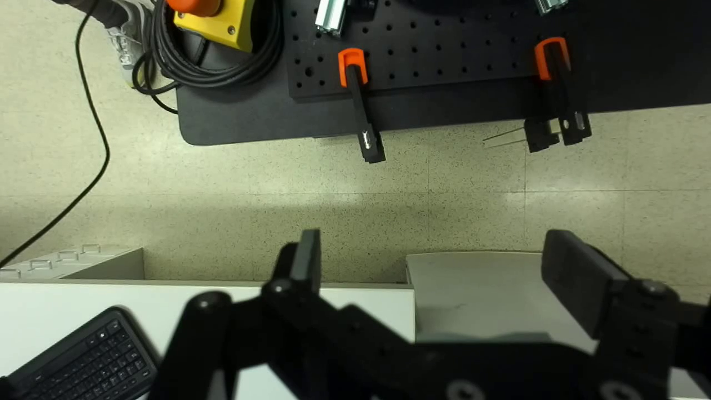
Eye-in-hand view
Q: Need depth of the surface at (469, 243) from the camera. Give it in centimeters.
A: 140.0 cm
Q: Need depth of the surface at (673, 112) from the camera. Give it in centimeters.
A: 127.7 cm
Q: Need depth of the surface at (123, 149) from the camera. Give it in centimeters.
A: 154.8 cm
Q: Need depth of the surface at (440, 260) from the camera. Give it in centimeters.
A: 128.9 cm
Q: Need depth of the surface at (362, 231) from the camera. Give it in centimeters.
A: 147.1 cm
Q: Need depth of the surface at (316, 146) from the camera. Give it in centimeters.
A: 146.9 cm
